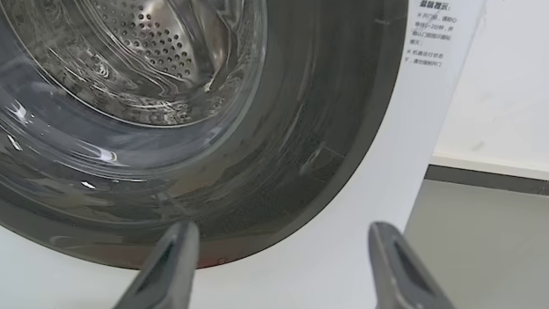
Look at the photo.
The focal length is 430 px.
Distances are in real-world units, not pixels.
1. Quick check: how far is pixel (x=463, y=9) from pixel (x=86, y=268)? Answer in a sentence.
Taking depth into account, pixel (x=463, y=9) and pixel (x=86, y=268) are 51.1 cm apart.
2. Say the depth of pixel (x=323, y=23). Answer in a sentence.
The distance between the camera and pixel (x=323, y=23) comes out to 31.6 cm.
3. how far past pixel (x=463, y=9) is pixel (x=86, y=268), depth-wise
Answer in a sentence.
Along the depth axis, pixel (x=86, y=268) lies beyond pixel (x=463, y=9) by 21.9 cm.
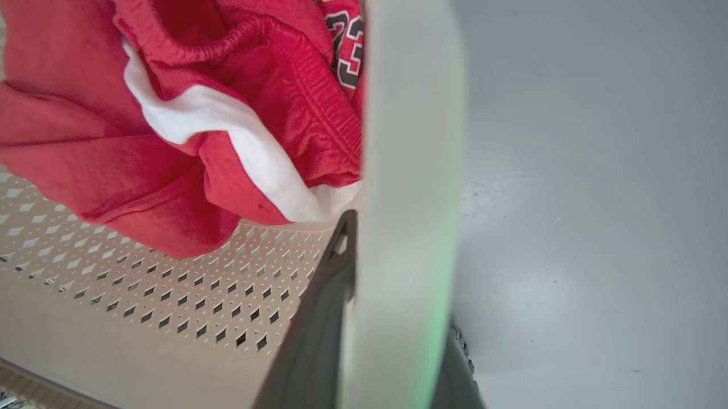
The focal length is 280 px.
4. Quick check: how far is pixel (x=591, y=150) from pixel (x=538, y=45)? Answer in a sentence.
Taking depth into account, pixel (x=591, y=150) and pixel (x=538, y=45) are 11.6 cm apart.
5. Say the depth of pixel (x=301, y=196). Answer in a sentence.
The distance between the camera and pixel (x=301, y=196) comes out to 16.3 cm.
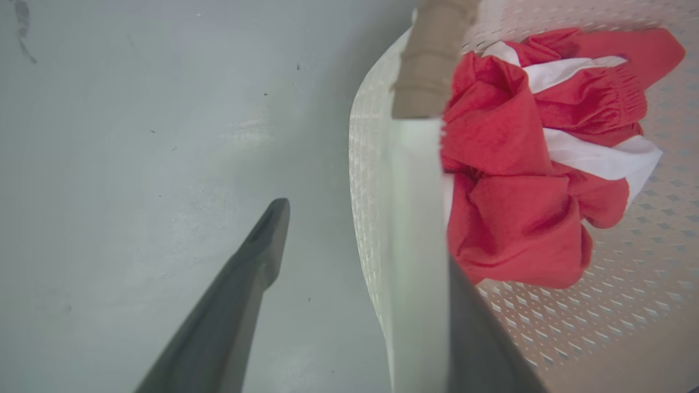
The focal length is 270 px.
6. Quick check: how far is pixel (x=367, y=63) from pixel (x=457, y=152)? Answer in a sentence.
Taking depth into account, pixel (x=367, y=63) and pixel (x=457, y=152) are 8.8 cm apart.
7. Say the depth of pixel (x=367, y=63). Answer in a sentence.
The distance between the camera and pixel (x=367, y=63) comes out to 18.6 cm.
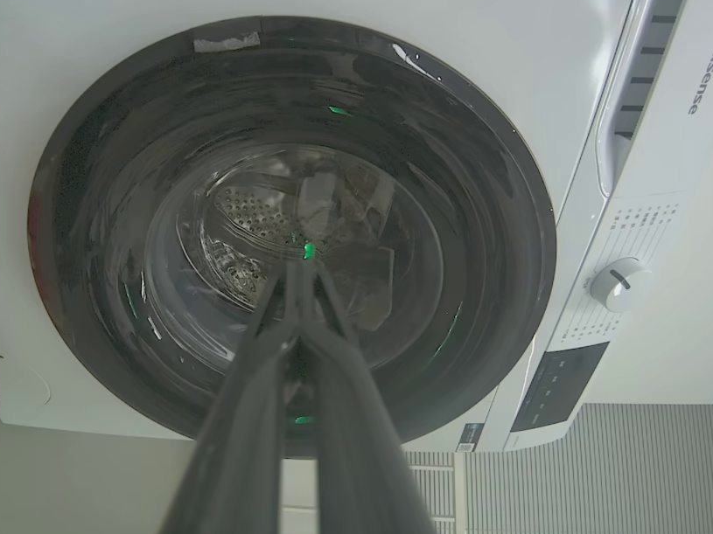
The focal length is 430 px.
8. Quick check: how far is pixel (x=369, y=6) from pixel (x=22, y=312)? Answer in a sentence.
Taking depth into account, pixel (x=369, y=6) and pixel (x=22, y=312) are 51.5 cm apart.
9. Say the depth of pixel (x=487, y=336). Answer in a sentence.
The distance between the camera and pixel (x=487, y=336) comes out to 46.3 cm.
